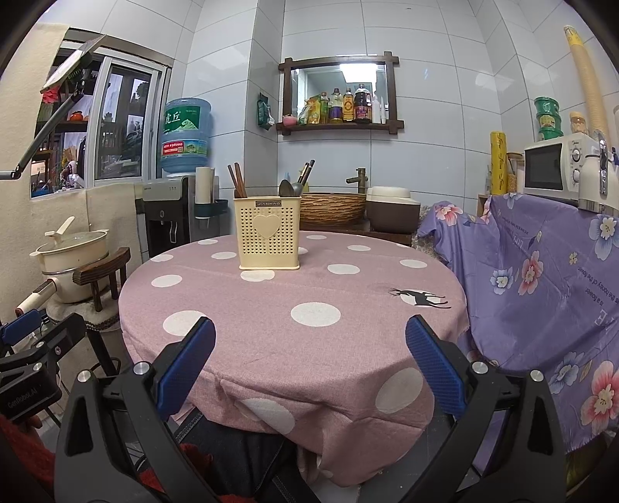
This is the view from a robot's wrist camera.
The distance between the camera and pixel x=428, y=253 comes out to 0.891m.
A straight line from pixel x=371, y=350 to pixel x=305, y=161 would be 1.345m long.
The distance separating pixel x=414, y=62 and pixel x=384, y=277 is roughly 1.452m.
Out of pixel x=351, y=149 and pixel x=384, y=277, the one further from the camera is pixel x=351, y=149.
